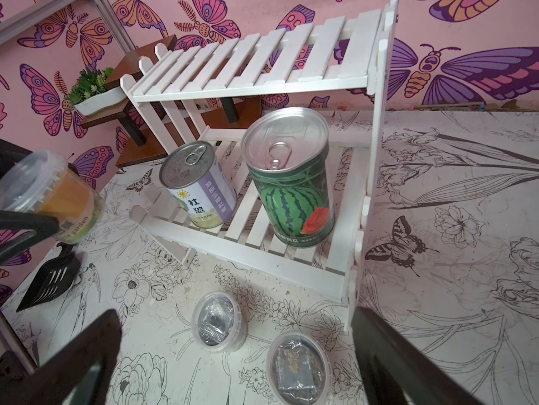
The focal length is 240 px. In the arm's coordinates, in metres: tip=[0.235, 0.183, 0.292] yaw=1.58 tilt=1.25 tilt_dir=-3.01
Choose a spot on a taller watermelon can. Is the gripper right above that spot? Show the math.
Taller watermelon can: pixel (289, 187)
Going straight down, the gripper lands at: (311, 394)
Offset right in the picture ≈ 0.025 m, after correcting for the viewing angle (in raw pixels, the point is left of the landing spot)
Offset up in the picture ≈ 0.106 m
Picture right, in the arm's axes = (cos(yaw), sin(yaw)) = (cos(1.58), sin(1.58)) = (-0.009, 1.000)
Picture up, in the arm's axes = (-sin(yaw), cos(yaw)) = (-1.000, -0.009)
Move = offset right × picture right + offset up × picture up = 0.025 × (-0.009, 1.000) + 0.106 × (-1.000, -0.009) = (-0.106, 0.024) m
Goal = tip + move = (0.235, 0.183) + (-0.106, 0.024) = (0.129, 0.207) m
Distance to move = √((-0.106)² + 0.024²) = 0.109 m
Lined up (within 0.02 m)? 0.109 ≥ 0.02, so no
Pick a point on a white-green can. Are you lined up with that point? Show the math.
White-green can: pixel (200, 195)
Going straight down, the gripper lands at: (311, 394)
Offset right in the picture ≈ -0.079 m
Offset up in the picture ≈ 0.159 m
Picture right, in the arm's axes = (cos(yaw), sin(yaw)) = (cos(1.58), sin(1.58)) = (-0.009, 1.000)
Picture up, in the arm's axes = (-sin(yaw), cos(yaw)) = (-1.000, -0.009)
Move = offset right × picture right + offset up × picture up = -0.079 × (-0.009, 1.000) + 0.159 × (-1.000, -0.009) = (-0.158, -0.080) m
Goal = tip + move = (0.235, 0.183) + (-0.158, -0.080) = (0.077, 0.103) m
Distance to move = √((-0.158)² + (-0.080)²) = 0.177 m
Lined up (within 0.02 m)? 0.177 ≥ 0.02, so no
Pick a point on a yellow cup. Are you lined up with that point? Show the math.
Yellow cup: pixel (63, 198)
Going straight down, the gripper lands at: (311, 394)
Offset right in the picture ≈ -0.160 m
Offset up in the picture ≈ 0.104 m
Picture right, in the arm's axes = (cos(yaw), sin(yaw)) = (cos(1.58), sin(1.58)) = (-0.009, 1.000)
Picture up, in the arm's axes = (-sin(yaw), cos(yaw)) = (-1.000, -0.009)
Move = offset right × picture right + offset up × picture up = -0.160 × (-0.009, 1.000) + 0.104 × (-1.000, -0.009) = (-0.103, -0.161) m
Goal = tip + move = (0.235, 0.183) + (-0.103, -0.161) = (0.132, 0.022) m
Distance to move = √((-0.103)² + (-0.161)²) = 0.191 m
Lined up (within 0.02 m)? 0.191 ≥ 0.02, so no
